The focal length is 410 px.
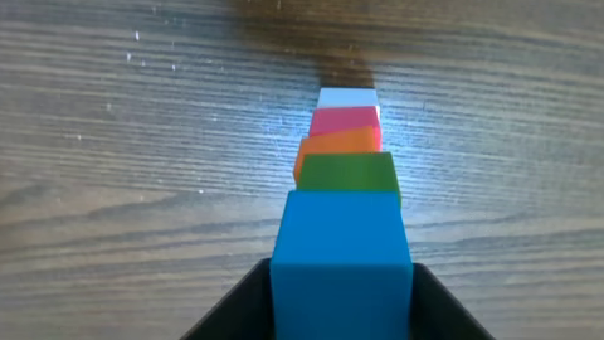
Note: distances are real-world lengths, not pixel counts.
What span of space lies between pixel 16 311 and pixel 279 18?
23.8 centimetres

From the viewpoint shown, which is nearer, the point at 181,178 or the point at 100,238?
the point at 181,178

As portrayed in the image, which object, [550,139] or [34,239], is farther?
[34,239]

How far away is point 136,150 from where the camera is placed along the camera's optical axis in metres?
0.213

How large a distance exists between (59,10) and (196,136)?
78mm

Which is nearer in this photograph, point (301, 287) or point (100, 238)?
point (301, 287)

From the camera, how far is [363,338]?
7.9 centimetres

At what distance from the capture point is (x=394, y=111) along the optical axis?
19.2cm

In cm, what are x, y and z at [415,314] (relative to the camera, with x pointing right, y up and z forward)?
(2.2, -2.7, 7.7)

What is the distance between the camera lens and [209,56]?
0.619 ft

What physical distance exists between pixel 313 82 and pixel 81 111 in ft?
0.370

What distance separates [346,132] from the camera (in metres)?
0.132

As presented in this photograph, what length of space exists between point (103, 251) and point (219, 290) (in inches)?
2.66

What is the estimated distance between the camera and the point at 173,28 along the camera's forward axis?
0.606 feet

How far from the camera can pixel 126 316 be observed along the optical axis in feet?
0.862

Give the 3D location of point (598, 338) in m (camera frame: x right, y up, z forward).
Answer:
(0.183, -0.104, 0.240)

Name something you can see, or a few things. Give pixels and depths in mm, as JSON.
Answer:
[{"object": "wooden table", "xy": [89, 176], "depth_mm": 222}]

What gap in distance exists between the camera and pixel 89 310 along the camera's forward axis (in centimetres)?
26.3
